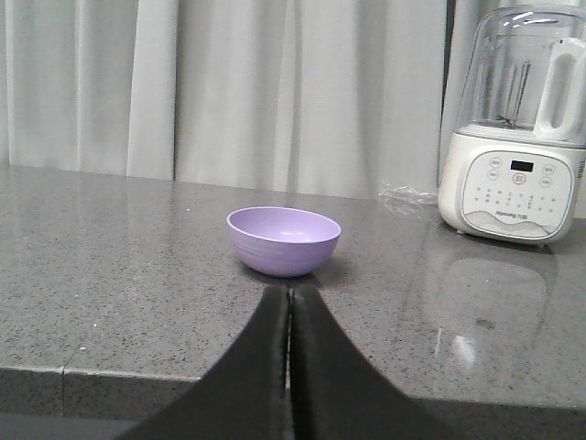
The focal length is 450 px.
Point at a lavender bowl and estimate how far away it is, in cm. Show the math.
Pixel: (271, 242)
Endpoints: (232, 241), (336, 241)
Apparent size = 336 − 232 = 104 px
Physical size ≈ 11.5 cm
Depth = focal length × physical size ÷ apparent size = 450 × 11.5 ÷ 104 = 49.8 cm
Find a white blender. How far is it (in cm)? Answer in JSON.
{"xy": [514, 170], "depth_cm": 69.4}
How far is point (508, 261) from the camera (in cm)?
66.4
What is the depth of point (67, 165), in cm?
94.2
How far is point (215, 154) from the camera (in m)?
0.952
